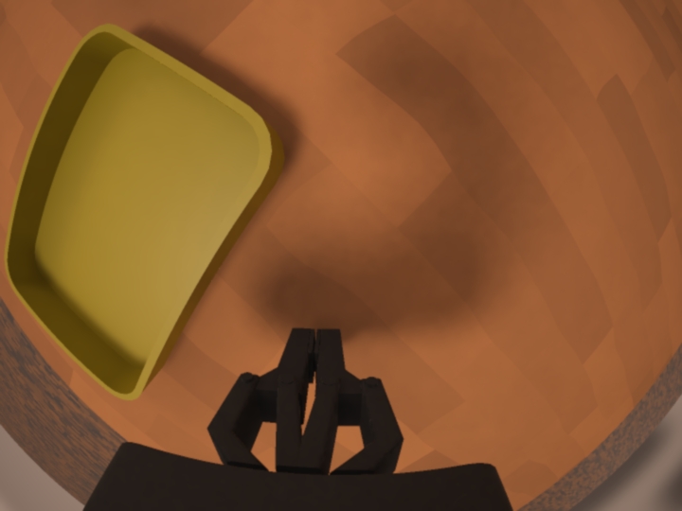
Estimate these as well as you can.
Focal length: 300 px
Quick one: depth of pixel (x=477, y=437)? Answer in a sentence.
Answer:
Relative to the camera, pixel (x=477, y=437) sits at a depth of 17.8 cm.
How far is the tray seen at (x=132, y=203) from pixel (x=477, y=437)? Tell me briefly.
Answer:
Straight-line distance, the tray seen at (x=132, y=203) to pixel (x=477, y=437): 26.9 cm.
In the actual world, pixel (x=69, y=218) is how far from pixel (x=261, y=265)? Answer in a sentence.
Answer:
The distance of pixel (x=69, y=218) from pixel (x=261, y=265) is about 13.0 cm.
